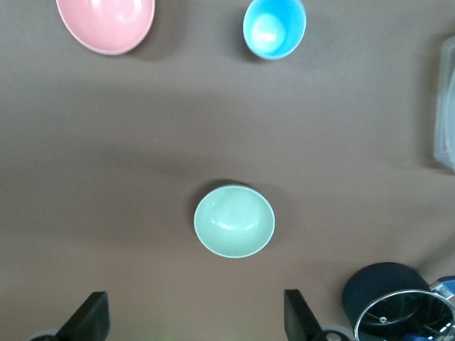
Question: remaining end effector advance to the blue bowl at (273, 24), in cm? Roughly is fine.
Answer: about 29 cm

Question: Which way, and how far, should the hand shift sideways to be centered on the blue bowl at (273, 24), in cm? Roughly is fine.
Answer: 9 cm to the right

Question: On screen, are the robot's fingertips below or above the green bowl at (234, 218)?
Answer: below

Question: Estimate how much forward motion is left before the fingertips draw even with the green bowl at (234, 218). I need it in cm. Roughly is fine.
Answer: about 38 cm

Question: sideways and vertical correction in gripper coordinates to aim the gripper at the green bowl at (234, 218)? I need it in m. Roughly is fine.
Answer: 0.05 m to the right / 0.04 m down

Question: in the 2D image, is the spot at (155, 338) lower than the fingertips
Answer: yes

